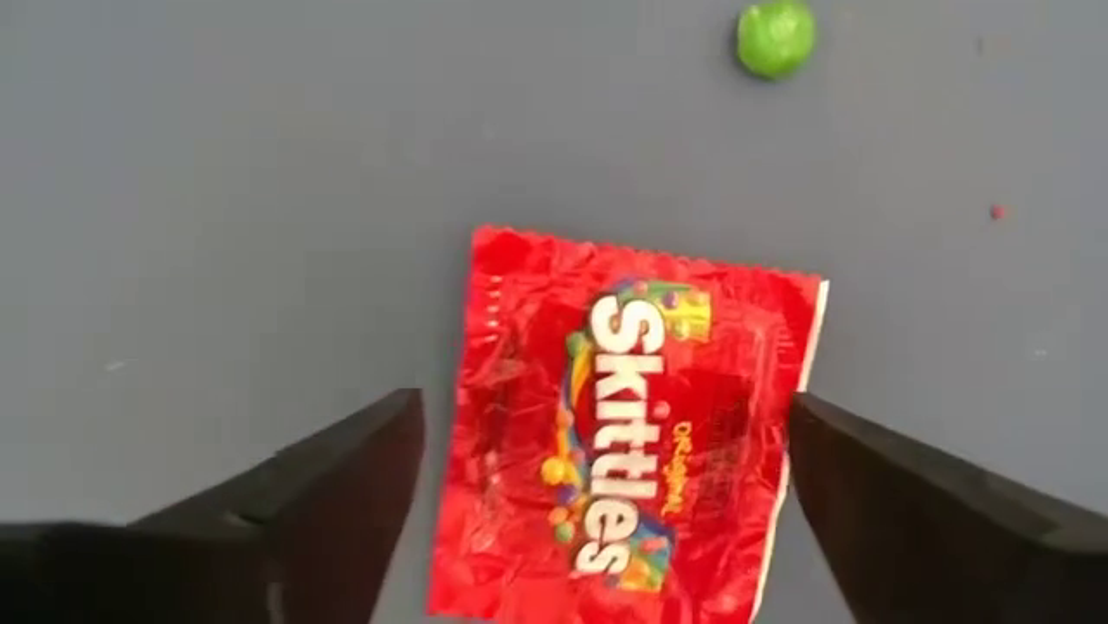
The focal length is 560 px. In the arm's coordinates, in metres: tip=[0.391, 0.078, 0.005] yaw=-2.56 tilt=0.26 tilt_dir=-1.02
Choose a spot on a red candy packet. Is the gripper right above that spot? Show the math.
Red candy packet: pixel (636, 352)
Where the gripper would land: (611, 409)
Gap right in the image ~ 0.003 m
Gap up in the image ~ 0.012 m
Image right, in the arm's axes = (cos(yaw), sin(yaw)) = (cos(-2.56), sin(-2.56)) = (-0.836, -0.549)
Image up, in the arm's axes = (-sin(yaw), cos(yaw)) = (0.549, -0.836)
Move = gap right * image right + gap up * image up = 0.003 * (-0.836, -0.549) + 0.012 * (0.549, -0.836) = (0.004, -0.012) m
Goal = tip + move = (0.391, 0.078) + (0.004, -0.012) = (0.395, 0.066) m
Length of the move = sqrt(0.004**2 + (-0.012)**2) = 0.013 m
Lined up (within 0.02 m)? 0.013 < 0.02, so yes
